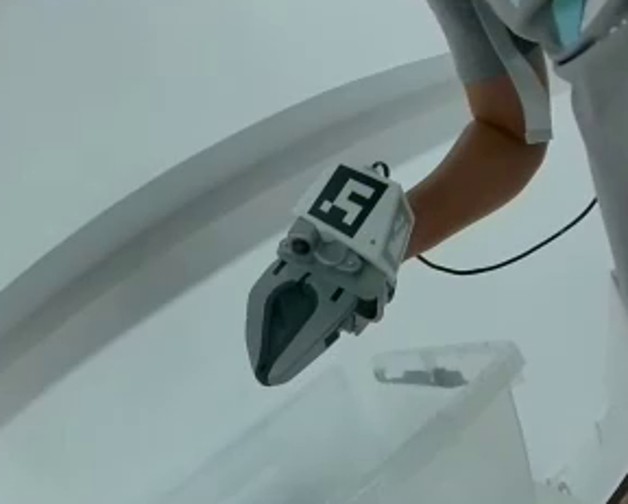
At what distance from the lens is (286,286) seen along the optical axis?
302mm

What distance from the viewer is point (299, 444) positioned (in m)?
0.586

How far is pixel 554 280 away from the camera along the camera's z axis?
0.854 meters

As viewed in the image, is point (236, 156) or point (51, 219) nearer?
point (51, 219)

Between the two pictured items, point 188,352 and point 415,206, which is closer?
point 415,206

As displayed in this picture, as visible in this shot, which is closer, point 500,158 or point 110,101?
point 500,158

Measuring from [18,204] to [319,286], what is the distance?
1.701 feet

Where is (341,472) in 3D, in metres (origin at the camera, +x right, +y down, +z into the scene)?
(0.074, 0.454, 0.593)

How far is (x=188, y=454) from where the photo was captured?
52.0 centimetres

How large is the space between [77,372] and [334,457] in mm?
564

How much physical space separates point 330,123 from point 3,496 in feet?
3.599

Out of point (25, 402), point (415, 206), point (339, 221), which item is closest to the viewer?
point (339, 221)

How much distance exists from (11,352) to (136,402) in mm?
292

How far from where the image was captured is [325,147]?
2.540ft

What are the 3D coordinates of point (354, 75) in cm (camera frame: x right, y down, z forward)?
(8.3, -34.2, 65.1)

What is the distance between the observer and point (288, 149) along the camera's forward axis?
2.450 ft

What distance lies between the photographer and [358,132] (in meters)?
0.807

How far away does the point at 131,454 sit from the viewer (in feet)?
1.599

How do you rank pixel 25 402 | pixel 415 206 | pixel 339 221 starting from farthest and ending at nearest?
pixel 25 402
pixel 415 206
pixel 339 221

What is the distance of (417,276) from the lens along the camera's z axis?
746 millimetres

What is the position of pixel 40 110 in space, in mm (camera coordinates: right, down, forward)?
(-465, -294, 486)

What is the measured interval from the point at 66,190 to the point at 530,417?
1.137 meters

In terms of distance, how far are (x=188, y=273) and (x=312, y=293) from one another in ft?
1.348
